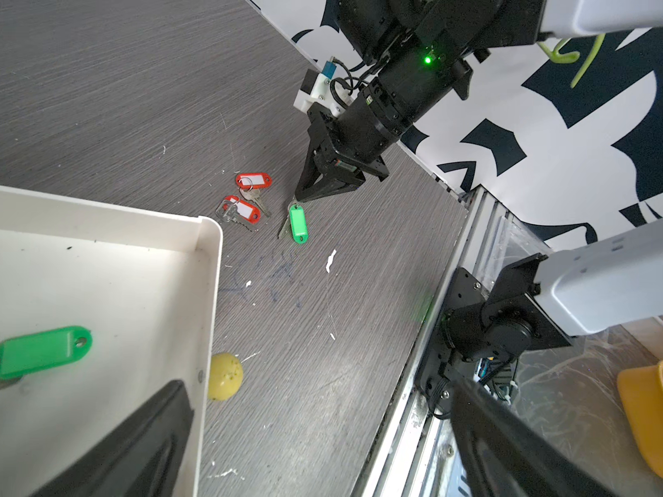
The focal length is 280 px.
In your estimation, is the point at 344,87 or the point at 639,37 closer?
the point at 344,87

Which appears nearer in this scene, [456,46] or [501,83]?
[456,46]

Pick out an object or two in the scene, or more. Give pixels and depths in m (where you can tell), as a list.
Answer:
- white drawer (206, 267)
- small yellow ball (225, 375): 0.179 m

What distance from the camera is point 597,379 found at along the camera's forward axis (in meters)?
0.508

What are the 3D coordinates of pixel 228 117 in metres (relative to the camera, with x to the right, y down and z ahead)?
(-0.152, -0.182, 0.394)

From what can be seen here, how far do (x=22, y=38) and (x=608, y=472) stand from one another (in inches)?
37.59

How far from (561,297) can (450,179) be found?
41.0 cm

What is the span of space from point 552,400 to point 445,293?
21.8 cm

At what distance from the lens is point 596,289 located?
242mm

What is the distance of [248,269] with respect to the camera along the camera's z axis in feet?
1.058

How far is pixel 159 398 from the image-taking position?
82mm

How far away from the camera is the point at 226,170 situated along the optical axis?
35.9 cm

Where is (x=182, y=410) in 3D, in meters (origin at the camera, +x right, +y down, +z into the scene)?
(-0.052, 0.052, 0.094)

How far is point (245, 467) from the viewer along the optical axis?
25.4 centimetres

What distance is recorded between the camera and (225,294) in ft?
0.985

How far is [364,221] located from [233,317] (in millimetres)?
233

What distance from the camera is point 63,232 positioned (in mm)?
180
